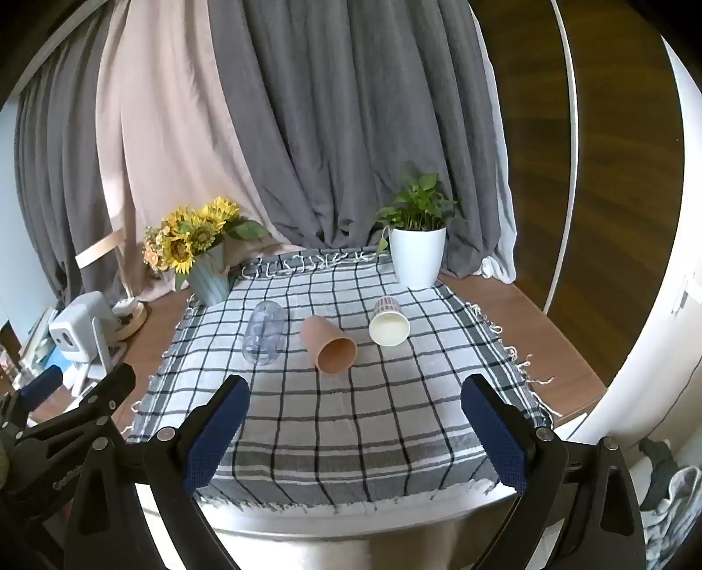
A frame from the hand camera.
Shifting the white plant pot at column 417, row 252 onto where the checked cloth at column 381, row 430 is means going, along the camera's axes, 105mm to the left, 293mm down and 246mm back.
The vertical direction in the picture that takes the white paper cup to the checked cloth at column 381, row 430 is down.
